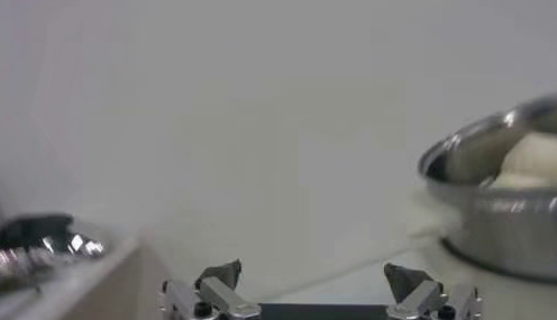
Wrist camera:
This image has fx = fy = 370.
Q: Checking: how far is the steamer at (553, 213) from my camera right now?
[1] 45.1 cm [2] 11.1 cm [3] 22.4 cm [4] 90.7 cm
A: 3
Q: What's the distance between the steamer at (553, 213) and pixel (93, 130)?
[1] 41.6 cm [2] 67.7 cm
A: 2
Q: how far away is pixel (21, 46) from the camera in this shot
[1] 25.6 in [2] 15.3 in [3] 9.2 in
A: 1
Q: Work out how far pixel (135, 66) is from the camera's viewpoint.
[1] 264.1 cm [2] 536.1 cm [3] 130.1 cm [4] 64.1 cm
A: 4
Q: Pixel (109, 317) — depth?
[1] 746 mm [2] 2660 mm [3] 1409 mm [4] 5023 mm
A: 1
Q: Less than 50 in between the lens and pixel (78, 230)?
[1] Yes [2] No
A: 1
